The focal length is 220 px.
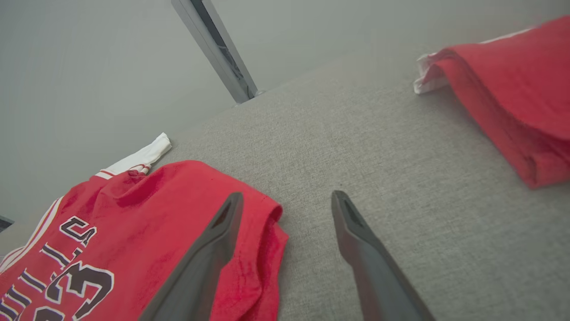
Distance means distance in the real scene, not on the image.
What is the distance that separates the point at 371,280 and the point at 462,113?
0.158 meters

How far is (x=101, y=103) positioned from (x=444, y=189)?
0.721 metres

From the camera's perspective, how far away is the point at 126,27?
0.446 metres

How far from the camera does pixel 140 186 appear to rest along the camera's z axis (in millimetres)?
227

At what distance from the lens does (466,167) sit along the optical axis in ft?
0.435

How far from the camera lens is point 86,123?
0.572 m

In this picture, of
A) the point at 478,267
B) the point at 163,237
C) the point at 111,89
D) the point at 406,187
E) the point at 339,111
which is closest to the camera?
the point at 478,267

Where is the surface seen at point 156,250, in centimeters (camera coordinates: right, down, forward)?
(-10.1, 5.7, 17.2)

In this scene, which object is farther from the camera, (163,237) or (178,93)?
(178,93)

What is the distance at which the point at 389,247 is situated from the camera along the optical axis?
0.121 meters

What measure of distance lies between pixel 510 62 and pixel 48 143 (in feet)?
3.027

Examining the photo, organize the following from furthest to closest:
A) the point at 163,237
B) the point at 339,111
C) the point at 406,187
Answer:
the point at 339,111, the point at 163,237, the point at 406,187

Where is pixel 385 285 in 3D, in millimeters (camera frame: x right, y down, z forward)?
(30, 32, 65)

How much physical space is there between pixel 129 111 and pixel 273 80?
0.388 m

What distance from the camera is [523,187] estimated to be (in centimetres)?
11.6

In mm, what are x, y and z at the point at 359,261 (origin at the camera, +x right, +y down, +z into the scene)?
(26, 29, 77)

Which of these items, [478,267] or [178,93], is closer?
[478,267]

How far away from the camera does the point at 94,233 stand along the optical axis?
0.222 meters

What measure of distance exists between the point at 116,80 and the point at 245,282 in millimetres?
614

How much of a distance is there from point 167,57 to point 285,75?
282 mm

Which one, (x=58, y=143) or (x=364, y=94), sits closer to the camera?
(x=364, y=94)

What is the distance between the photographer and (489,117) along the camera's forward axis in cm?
13.5

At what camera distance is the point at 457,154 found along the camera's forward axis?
13.9cm
